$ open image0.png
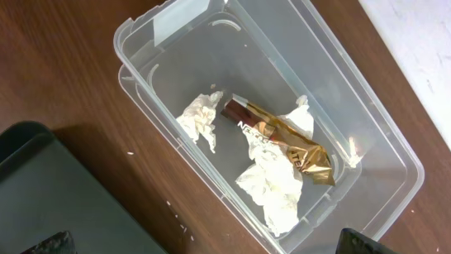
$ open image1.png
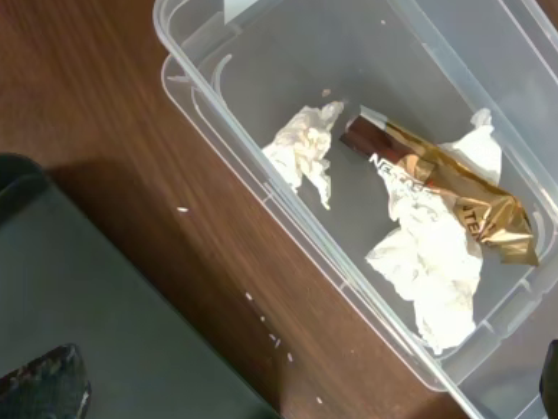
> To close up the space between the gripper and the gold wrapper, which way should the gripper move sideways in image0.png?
right
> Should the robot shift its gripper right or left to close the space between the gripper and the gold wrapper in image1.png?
right
